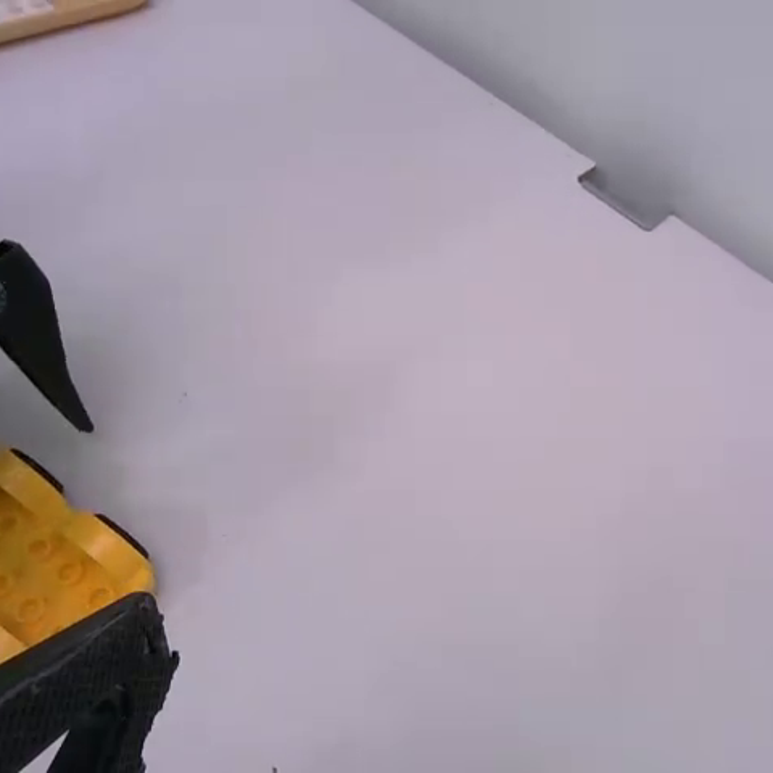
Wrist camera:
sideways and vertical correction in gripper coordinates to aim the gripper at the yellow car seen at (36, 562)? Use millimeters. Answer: left by 160 mm, down by 83 mm
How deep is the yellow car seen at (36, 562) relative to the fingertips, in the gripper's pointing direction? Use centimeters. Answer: 10.8 cm
